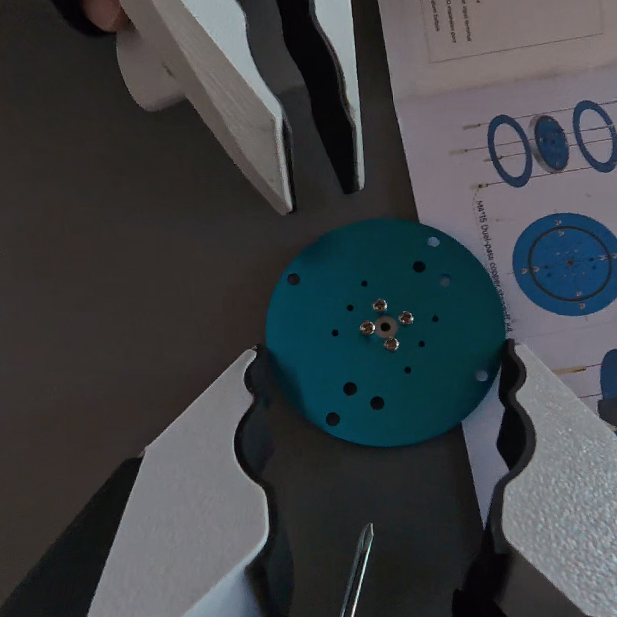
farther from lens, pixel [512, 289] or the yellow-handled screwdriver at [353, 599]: pixel [512, 289]
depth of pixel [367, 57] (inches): 8.0
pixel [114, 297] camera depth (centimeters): 18.3
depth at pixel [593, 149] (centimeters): 16.7
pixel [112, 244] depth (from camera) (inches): 7.6
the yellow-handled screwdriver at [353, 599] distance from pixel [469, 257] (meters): 0.118
